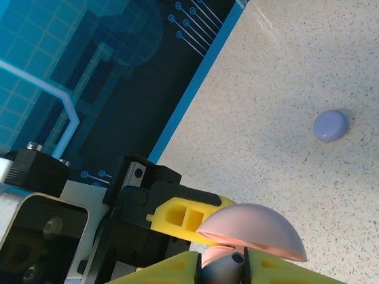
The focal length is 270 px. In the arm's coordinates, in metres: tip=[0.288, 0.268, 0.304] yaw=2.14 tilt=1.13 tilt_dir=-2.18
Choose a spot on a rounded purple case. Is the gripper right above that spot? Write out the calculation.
Rounded purple case: pixel (332, 126)
Where the gripper would land: (222, 264)
Gap right in the image ≈ -0.008 m, ignoring height (the point only appears right of the landing spot because of the viewpoint)
Gap up in the image ≈ 0.233 m
Image right, in the arm's axes = (cos(yaw), sin(yaw)) = (cos(2.14), sin(2.14)) = (-0.539, 0.842)
Image up, in the arm's axes = (-sin(yaw), cos(yaw)) = (-0.842, -0.539)
Move = gap right × image right + gap up × image up = -0.008 × (-0.539, 0.842) + 0.233 × (-0.842, -0.539) = (-0.192, -0.132) m
New position = tip + move = (0.288, 0.268) + (-0.192, -0.132) = (0.096, 0.136) m
Length of the move = √((-0.192)² + (-0.132)²) = 0.233 m
Lined up (within 0.02 m)? 0.233 ≥ 0.02, so no
